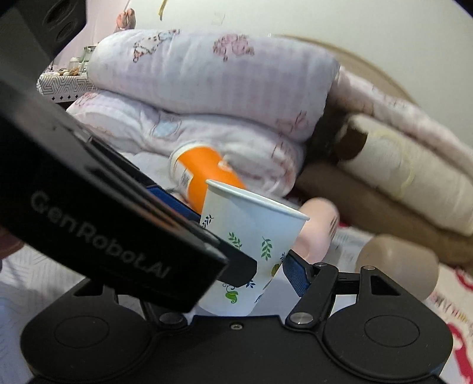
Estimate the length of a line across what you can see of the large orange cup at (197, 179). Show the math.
Physical size ≈ 7.2 cm
Edge pixels: (180, 193), (223, 159)
Size in pixels = √((223 − 180)² + (193 − 159)²) = 55 px
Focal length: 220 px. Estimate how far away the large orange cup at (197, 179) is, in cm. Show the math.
Depth = focal length × physical size / size in pixels = 220 × 7.2 / 55 = 28.8 cm
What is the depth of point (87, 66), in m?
0.421
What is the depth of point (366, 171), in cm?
41.7
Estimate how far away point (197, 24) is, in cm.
90.0
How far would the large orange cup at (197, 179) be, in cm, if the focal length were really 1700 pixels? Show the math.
Depth = focal length × physical size / size in pixels = 1700 × 7.2 / 55 = 222.5 cm
